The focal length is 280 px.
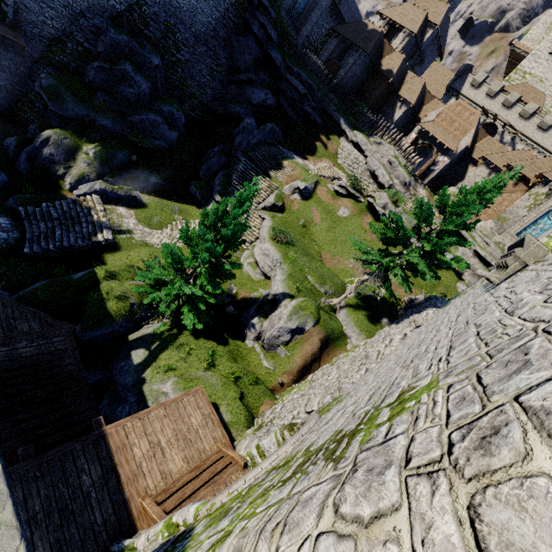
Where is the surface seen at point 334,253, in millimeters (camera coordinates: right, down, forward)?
(4845, -1902, 22969)

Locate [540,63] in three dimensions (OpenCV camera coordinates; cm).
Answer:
(4158, -3344, 4341)

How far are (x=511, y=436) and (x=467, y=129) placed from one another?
138ft

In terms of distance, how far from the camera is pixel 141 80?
872 inches

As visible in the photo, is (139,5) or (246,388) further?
(139,5)

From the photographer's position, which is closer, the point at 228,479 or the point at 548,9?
the point at 228,479

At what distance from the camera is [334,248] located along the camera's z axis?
76.2 feet

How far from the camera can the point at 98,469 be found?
6551mm

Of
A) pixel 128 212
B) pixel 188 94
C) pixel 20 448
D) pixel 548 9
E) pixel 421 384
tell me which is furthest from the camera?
pixel 548 9

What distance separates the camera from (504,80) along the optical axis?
4597 cm

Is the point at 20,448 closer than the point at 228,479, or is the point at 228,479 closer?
the point at 20,448

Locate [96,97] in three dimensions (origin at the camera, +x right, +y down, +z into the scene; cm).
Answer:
(-1393, -1386, 2138)

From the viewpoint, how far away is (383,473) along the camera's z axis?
1837 millimetres

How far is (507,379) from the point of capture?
6.29 feet

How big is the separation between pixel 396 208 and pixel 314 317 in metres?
16.8

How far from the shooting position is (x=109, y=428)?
7.21 metres

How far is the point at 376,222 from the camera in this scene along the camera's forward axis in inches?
995

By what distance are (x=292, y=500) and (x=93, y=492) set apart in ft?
20.8

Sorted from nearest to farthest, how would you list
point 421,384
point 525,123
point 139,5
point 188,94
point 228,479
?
point 421,384
point 228,479
point 139,5
point 188,94
point 525,123

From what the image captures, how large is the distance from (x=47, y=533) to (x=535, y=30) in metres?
76.9

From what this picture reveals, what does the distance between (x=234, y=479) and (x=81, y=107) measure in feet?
84.7

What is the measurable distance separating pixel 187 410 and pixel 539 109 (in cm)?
6210

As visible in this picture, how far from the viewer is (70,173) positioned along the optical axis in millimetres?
20109
